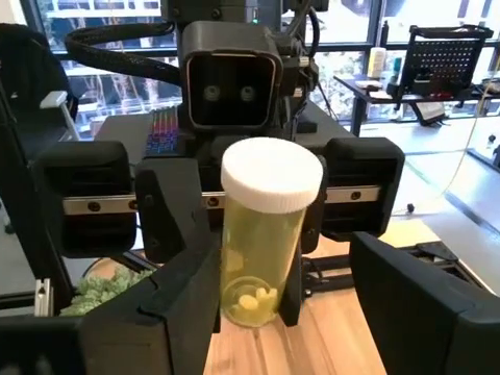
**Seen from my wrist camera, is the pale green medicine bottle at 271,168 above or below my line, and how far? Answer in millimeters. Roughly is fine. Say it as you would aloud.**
Up by twenty-eight millimetres

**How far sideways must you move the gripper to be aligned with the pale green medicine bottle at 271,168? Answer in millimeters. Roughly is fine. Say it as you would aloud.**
Left by seven millimetres

